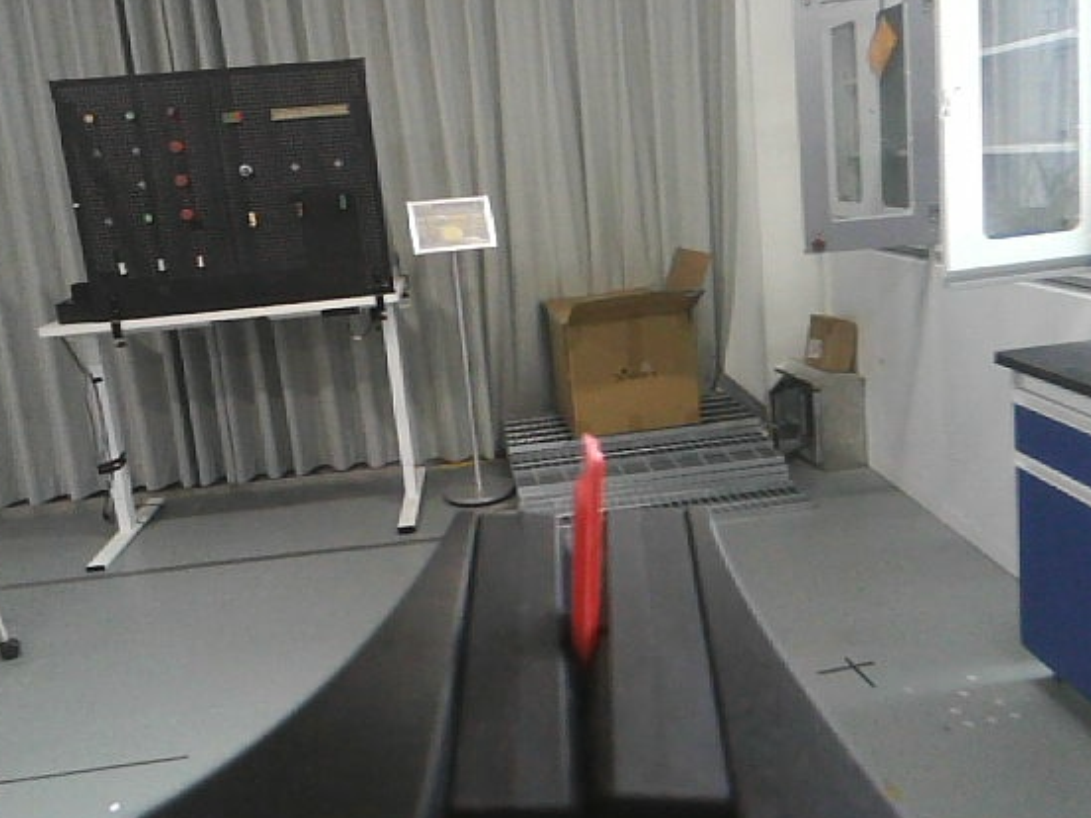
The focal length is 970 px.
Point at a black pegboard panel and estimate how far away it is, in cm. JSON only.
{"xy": [218, 174], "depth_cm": 312.6}
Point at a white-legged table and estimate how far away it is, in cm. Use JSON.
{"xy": [263, 311], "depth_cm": 320.2}
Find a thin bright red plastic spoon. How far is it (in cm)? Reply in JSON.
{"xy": [593, 560], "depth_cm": 9.1}
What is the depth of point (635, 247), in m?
4.07
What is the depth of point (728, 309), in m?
4.11
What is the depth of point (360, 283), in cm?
323.8
